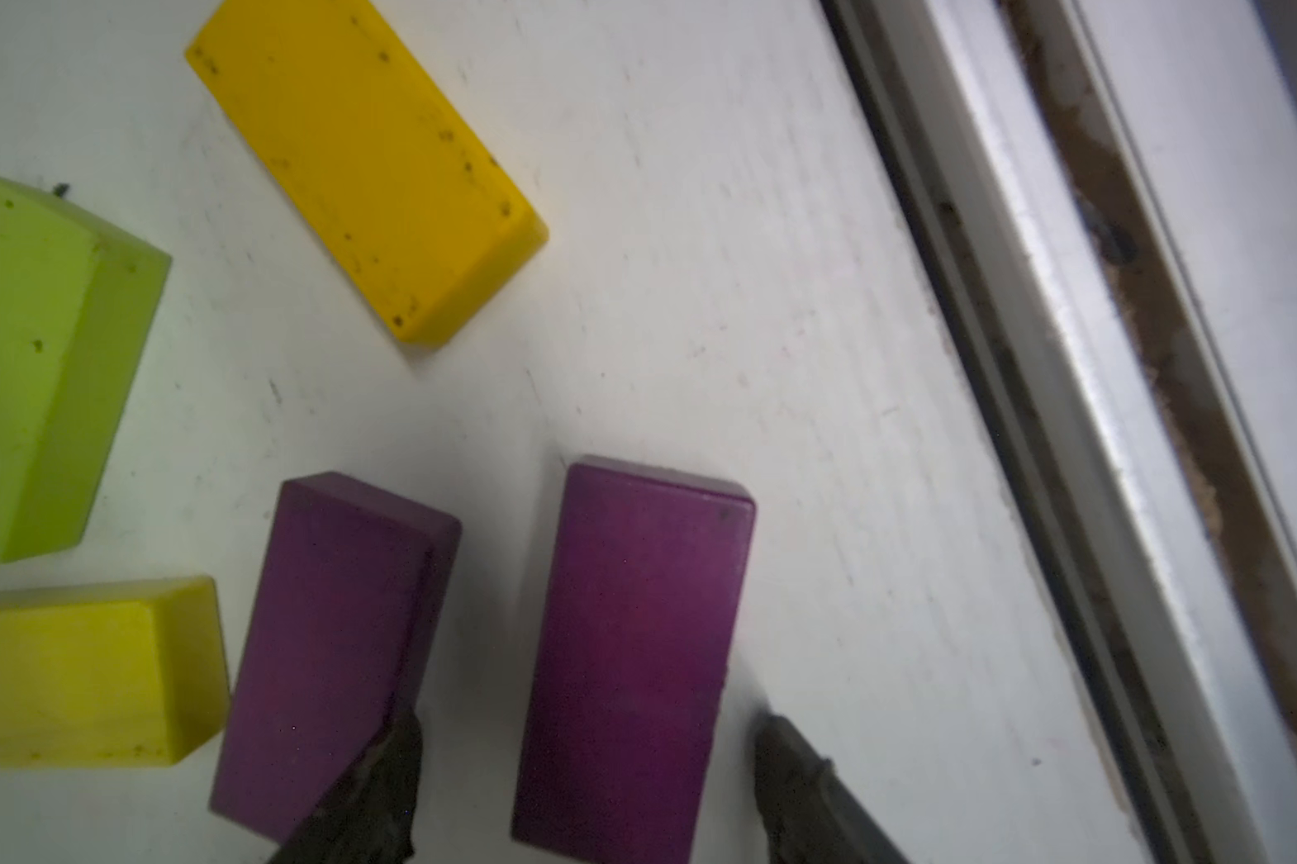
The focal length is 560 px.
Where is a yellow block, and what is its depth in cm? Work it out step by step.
Pixel: (394, 182)
Endpoints: (289, 196), (433, 83)
Span in pixels = √((433 - 289)² + (196 - 83)²) = 183 px
Real span ≈ 2.9 cm
Depth = focal length × real span / span in pixels = 560 × 2.9 / 183 = 8.9 cm
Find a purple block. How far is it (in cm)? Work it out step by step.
Pixel: (653, 530)
Endpoints: (594, 863), (665, 472)
Span in pixels = √((665 - 594)² + (863 - 472)²) = 397 px
Real span ≈ 6.2 cm
Depth = focal length × real span / span in pixels = 560 × 6.2 / 397 = 8.7 cm
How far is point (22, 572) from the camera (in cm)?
12.1
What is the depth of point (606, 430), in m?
0.099
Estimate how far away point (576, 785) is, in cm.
9.1
